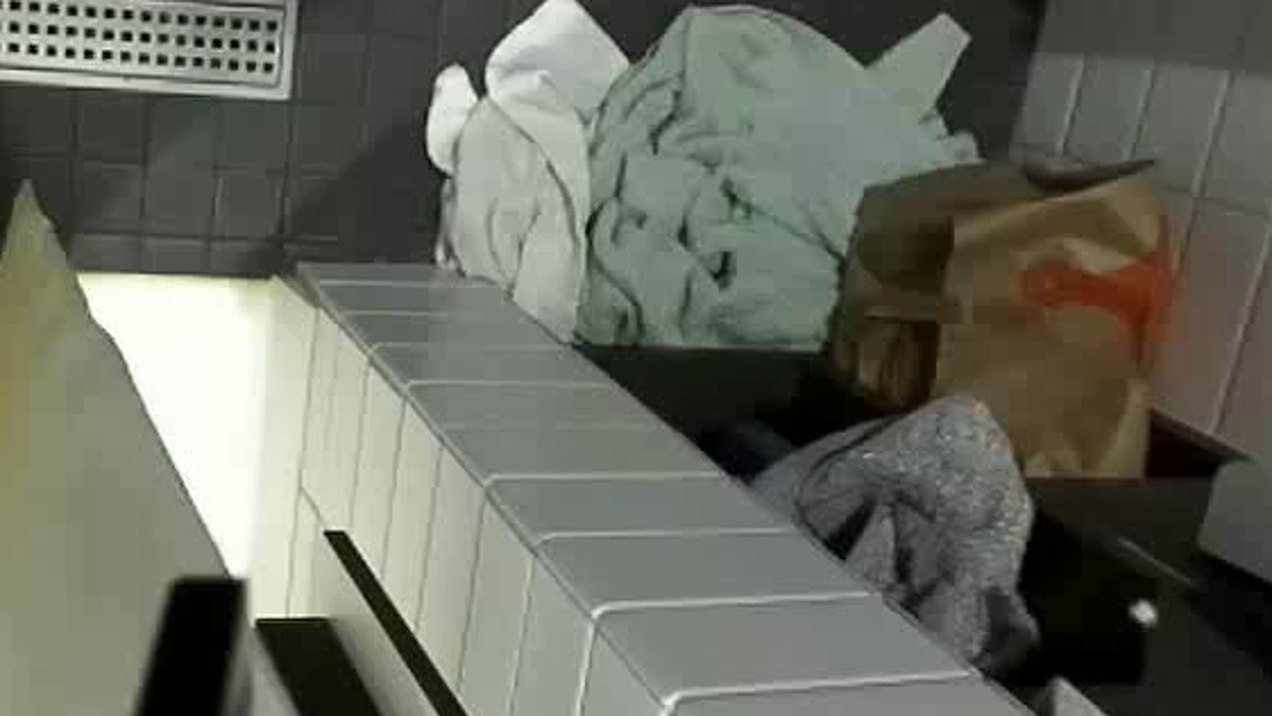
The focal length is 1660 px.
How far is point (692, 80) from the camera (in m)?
1.258
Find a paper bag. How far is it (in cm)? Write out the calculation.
Position in the image: (1001, 307)
Edges: (845, 283), (1158, 332)
Apparent span = √((1158 − 845)² + (332 − 283)²) = 317 px
Physical span ≈ 22.2 cm
Depth = focal length × physical span ÷ apparent span = 1660 × 22.2 ÷ 317 = 116.3 cm
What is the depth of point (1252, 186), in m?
1.155
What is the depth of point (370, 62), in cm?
123.8
